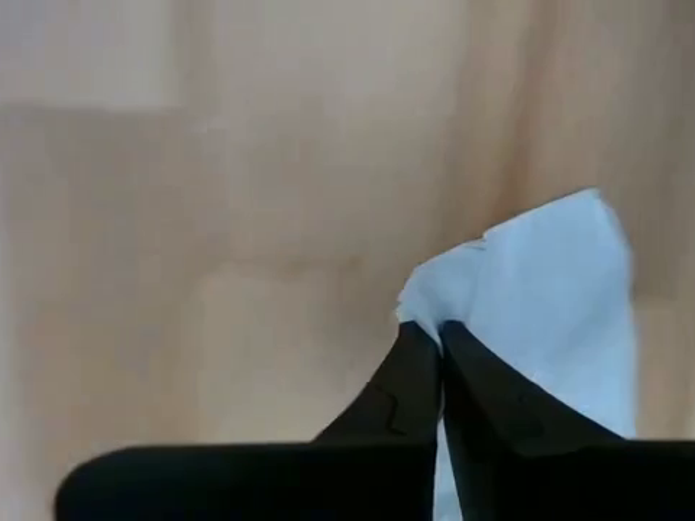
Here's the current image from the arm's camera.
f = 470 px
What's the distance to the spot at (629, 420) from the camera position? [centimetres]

10.5 cm

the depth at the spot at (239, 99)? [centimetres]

10.3 cm

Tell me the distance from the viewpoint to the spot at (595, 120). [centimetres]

9.5 cm

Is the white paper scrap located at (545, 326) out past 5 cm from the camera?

Yes

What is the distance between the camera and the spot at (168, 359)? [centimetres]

11.5 cm

